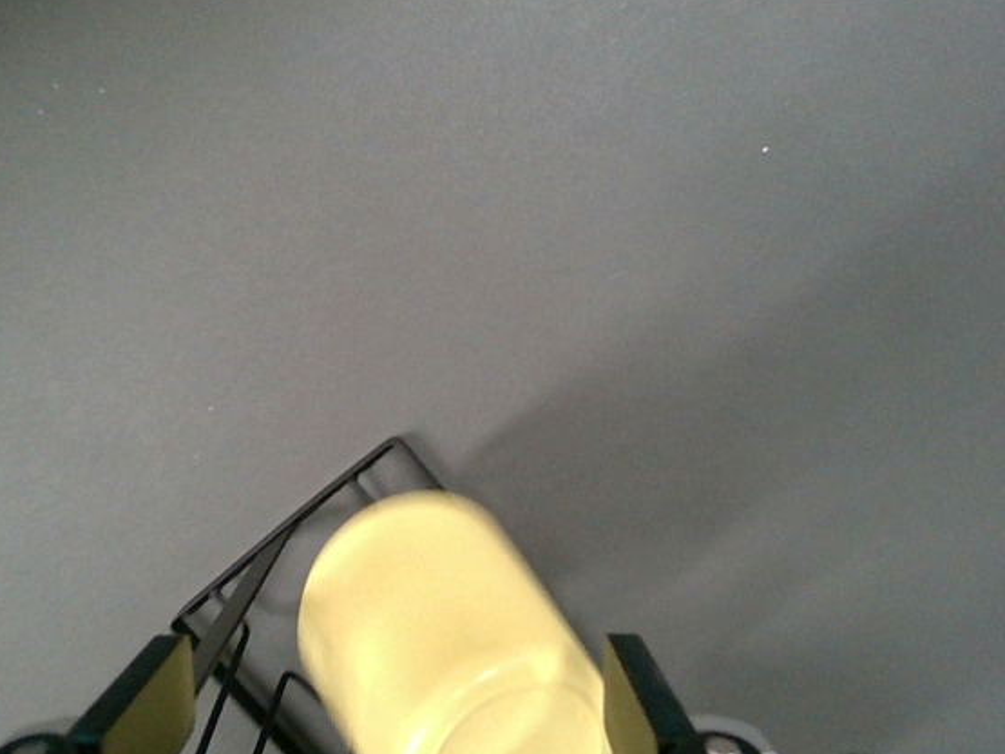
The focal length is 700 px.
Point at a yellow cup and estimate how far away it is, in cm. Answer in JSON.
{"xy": [459, 689], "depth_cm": 16.0}
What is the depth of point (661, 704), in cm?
11.9
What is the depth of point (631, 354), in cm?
29.6
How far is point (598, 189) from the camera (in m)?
0.286
